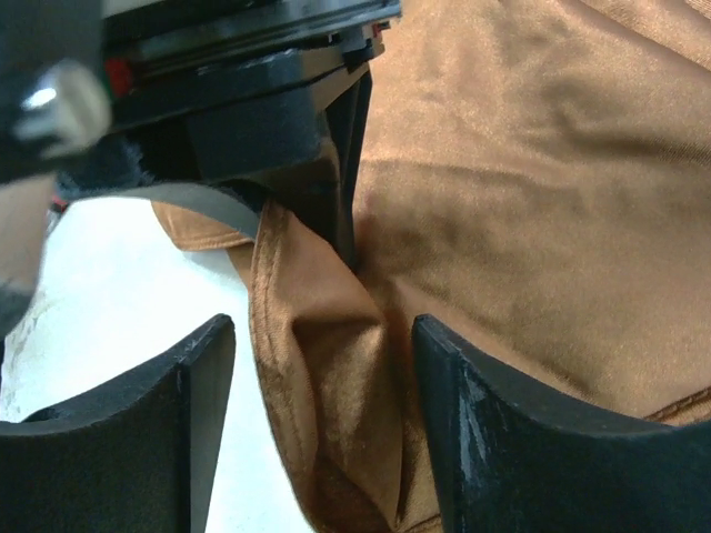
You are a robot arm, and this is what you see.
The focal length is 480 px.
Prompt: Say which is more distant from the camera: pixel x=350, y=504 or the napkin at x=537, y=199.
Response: the napkin at x=537, y=199

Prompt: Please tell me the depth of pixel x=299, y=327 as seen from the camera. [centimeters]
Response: 12.5cm

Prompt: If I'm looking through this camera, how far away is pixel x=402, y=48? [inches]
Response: 9.7in

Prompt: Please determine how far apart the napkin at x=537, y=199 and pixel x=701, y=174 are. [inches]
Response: 1.8in

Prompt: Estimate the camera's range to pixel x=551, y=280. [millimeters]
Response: 155mm

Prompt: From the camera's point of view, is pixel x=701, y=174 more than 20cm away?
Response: no

